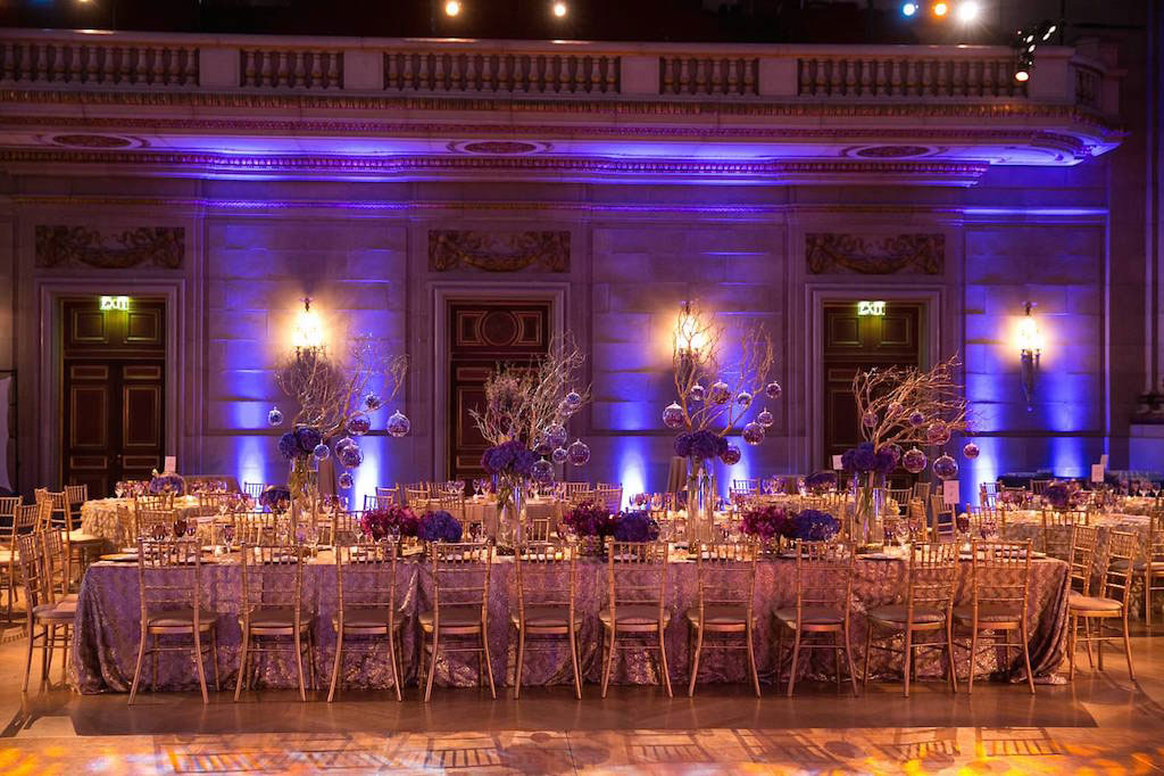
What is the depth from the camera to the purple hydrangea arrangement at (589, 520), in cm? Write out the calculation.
Opposite edges: (563, 519), (615, 519)
Actual size parallel to the image plane ~ 29.9 cm
Size in pixels = 615 - 563 = 52 px
Focal length ~ 1160 px
Depth = focal length * actual size / size in pixels = 1160 * 29.9 / 52 = 667.0 cm
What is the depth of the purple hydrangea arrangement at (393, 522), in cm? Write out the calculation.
Opposite edges: (360, 525), (419, 521)
Actual size parallel to the image plane ~ 33.0 cm
Size in pixels = sqrt((419 - 360)**2 + (525 - 521)**2) = 59 px
Depth = focal length * actual size / size in pixels = 1160 * 33.0 / 59 = 648.8 cm
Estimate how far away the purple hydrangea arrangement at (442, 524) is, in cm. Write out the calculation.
Opposite edges: (417, 527), (462, 527)
Actual size parallel to the image plane ~ 24.3 cm
Size in pixels = 462 - 417 = 45 px
Depth = focal length * actual size / size in pixels = 1160 * 24.3 / 45 = 626.4 cm
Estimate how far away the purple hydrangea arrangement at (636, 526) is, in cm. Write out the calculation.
Opposite edges: (613, 527), (658, 527)
Actual size parallel to the image plane ~ 25.3 cm
Size in pixels = 658 - 613 = 45 px
Depth = focal length * actual size / size in pixels = 1160 * 25.3 / 45 = 652.2 cm
